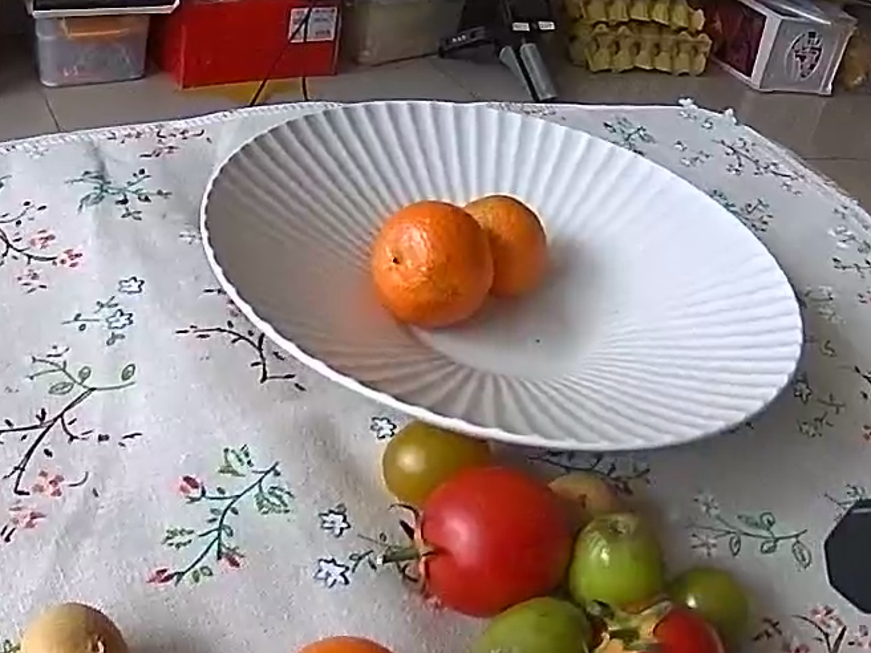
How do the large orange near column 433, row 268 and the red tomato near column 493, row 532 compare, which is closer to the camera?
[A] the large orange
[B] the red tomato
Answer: B
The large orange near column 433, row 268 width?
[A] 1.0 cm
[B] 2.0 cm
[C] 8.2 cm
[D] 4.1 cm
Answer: D
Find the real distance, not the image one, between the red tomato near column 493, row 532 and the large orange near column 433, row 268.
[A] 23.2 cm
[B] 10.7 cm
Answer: B
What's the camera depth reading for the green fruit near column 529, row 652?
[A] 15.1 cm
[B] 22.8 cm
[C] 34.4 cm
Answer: B
